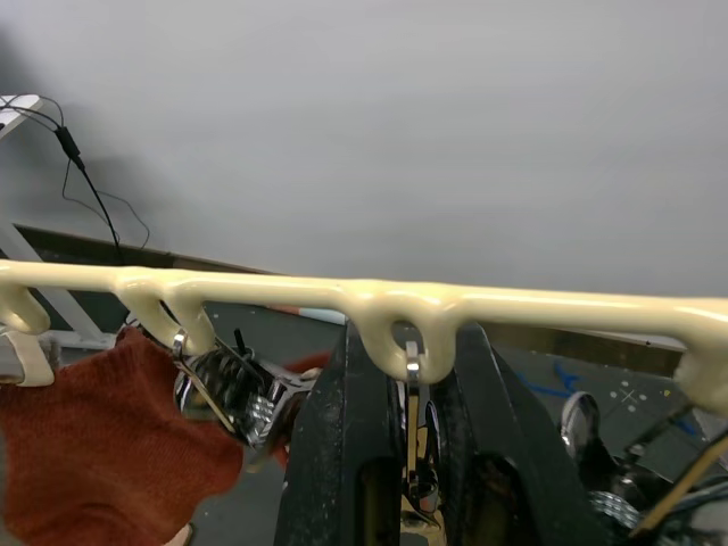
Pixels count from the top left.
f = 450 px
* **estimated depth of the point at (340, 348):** 0.076 metres
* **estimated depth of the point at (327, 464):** 0.061 metres
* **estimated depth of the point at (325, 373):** 0.072 metres
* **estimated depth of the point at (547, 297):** 0.062 metres
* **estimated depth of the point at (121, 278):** 0.078 metres
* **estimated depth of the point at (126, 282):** 0.077 metres
